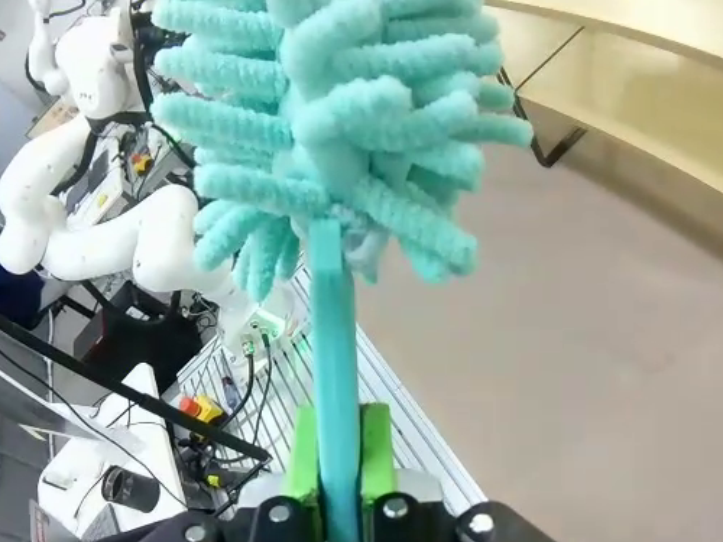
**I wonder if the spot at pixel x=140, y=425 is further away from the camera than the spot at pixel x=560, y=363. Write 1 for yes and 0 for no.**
1

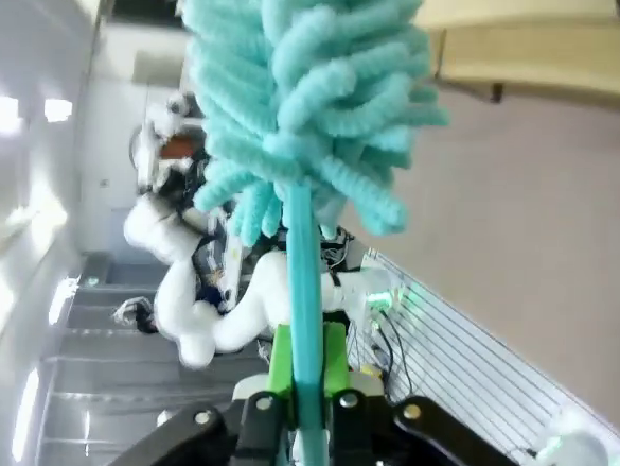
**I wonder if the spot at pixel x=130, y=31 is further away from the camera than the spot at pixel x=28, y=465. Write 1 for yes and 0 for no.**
1

